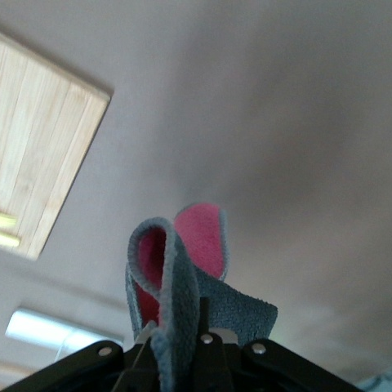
> Using depth, how far is the fabric @ (183, 286) from pixel (310, 153)?
[A] 315mm [B] 584mm
A
> Depth to pixel (312, 363), please.
[A] 54mm [B] 99mm
B
> Where along the depth axis is the fabric @ (183, 286), counting from the camera?
[A] 86mm [B] 129mm [C] 58mm [D] 192mm
B
> Depth estimate for pixel (290, 140), please.
[A] 382mm [B] 100mm [C] 244mm [D] 156mm
A
